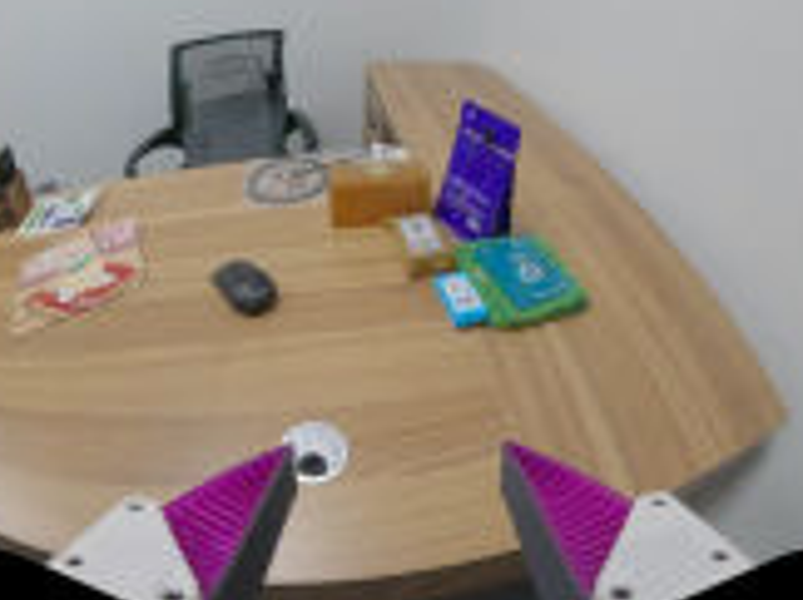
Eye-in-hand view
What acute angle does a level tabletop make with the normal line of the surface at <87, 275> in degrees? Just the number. 89
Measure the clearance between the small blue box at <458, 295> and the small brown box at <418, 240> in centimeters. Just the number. 3
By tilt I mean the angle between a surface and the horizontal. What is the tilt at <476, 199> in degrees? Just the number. 79
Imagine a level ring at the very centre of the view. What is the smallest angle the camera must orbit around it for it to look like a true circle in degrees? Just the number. 44
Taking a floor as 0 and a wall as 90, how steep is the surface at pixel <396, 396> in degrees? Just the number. 0
